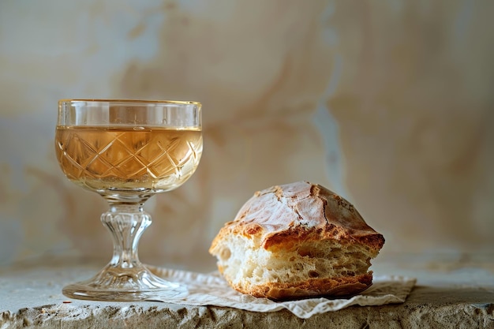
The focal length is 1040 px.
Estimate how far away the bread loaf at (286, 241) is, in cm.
59.8
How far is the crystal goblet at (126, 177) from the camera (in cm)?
62.7
